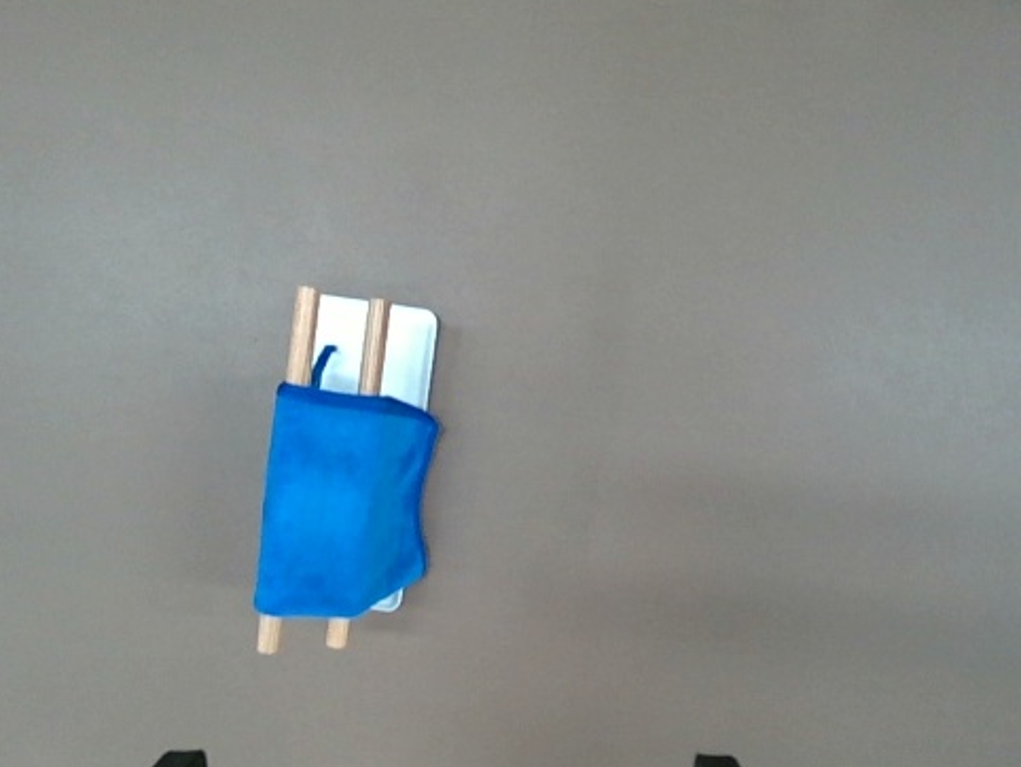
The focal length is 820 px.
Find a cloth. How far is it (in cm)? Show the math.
Position in the image: (342, 543)
Edge pixels: (337, 615), (358, 398)
Span in the image = √((358 − 337)² + (615 − 398)²) = 218 px
Real span ≈ 14.8 cm
Distance = focal length × real span ÷ span in the image = 820 × 14.8 ÷ 218 = 55.7 cm
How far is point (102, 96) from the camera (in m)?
0.623
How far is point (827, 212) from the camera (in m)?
0.630
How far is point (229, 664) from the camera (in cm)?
68.3
